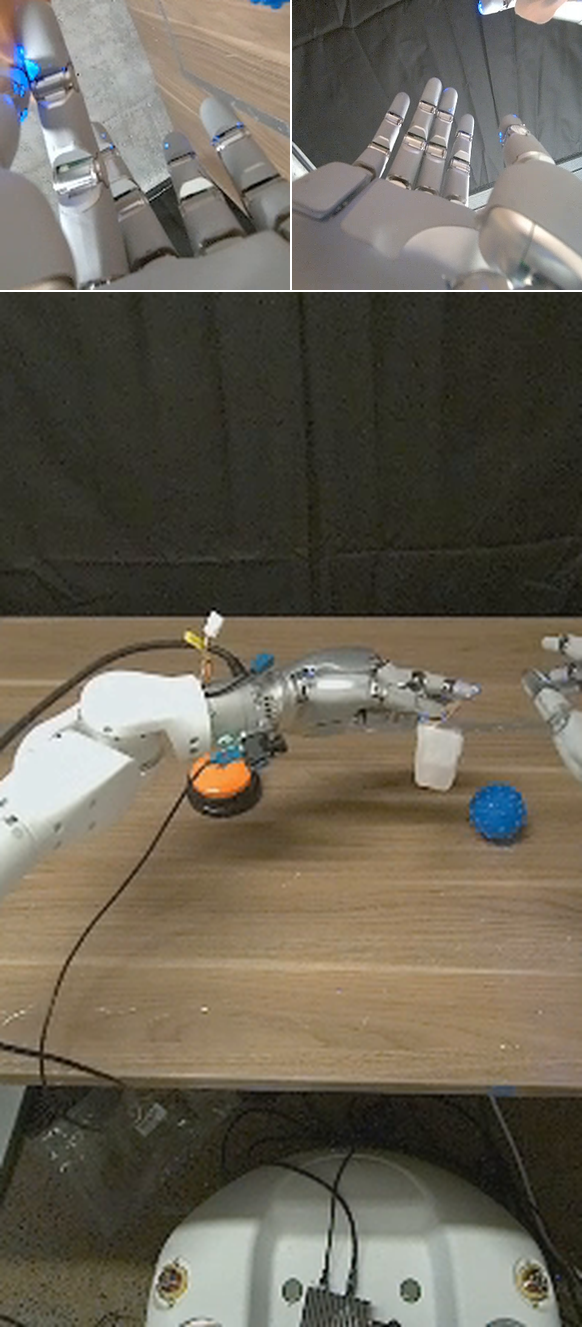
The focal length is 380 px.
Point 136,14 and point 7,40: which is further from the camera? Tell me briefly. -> Seen from the camera, of point 136,14 and point 7,40 the further one is point 136,14.
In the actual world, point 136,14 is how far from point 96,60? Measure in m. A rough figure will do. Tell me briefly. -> The distance of point 136,14 from point 96,60 is about 0.12 m.
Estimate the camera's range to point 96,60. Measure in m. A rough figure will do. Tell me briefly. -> The range from the camera to point 96,60 is 0.81 m.
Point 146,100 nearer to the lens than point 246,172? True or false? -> False
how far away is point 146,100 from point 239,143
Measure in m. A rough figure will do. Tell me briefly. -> As the crow flies, point 239,143 to point 146,100 is 0.73 m.
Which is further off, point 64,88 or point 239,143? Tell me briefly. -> Given point 64,88 and point 239,143, the farther one from the lens is point 239,143.
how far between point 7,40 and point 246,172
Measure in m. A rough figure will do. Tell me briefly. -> The Euclidean distance from point 7,40 to point 246,172 measures 0.09 m.
